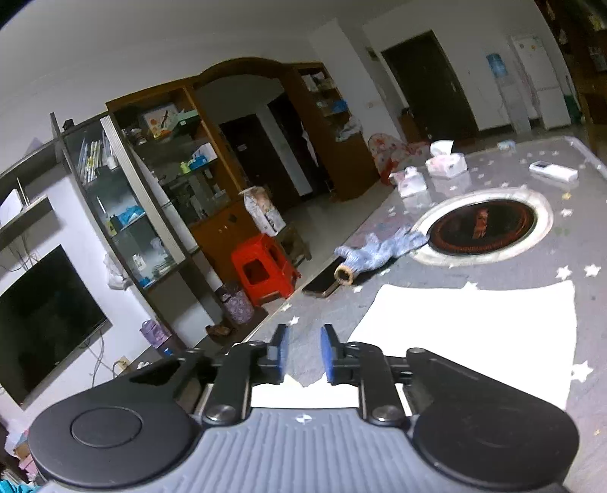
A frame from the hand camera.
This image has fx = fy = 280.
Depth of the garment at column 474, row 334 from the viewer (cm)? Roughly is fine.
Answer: ~26 cm
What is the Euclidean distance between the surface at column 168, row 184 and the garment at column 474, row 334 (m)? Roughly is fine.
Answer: ~2.31 m
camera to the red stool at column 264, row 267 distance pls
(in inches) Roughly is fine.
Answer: ~84 in
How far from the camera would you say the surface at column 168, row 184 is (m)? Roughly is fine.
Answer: ~2.04 m
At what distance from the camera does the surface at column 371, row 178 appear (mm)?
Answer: ~4057 mm
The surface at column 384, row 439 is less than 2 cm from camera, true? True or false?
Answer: false
